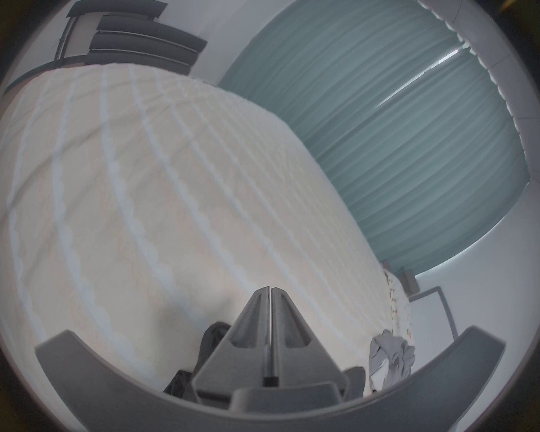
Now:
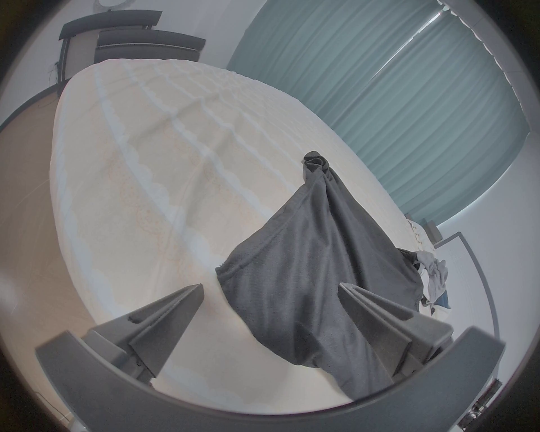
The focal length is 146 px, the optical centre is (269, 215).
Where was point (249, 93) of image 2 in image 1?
[182, 112]
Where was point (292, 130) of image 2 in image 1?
[214, 181]
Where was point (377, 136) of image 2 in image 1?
[366, 175]
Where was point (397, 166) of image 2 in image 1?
[383, 210]
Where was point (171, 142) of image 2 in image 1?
out of view
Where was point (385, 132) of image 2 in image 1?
[375, 172]
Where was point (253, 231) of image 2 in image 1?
out of view
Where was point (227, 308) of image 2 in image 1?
out of view
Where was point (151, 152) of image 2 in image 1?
out of view
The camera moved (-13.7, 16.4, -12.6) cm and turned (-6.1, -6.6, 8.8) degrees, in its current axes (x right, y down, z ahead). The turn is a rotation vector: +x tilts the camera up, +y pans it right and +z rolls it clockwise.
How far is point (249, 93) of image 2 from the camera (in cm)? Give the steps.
In image 1: (182, 112)
Lens distortion: too large to triangulate
Estimated depth ~ 38.0 cm
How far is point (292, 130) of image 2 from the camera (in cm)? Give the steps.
In image 1: (214, 181)
Lens distortion: too large to triangulate
Estimated depth ~ 36.3 cm
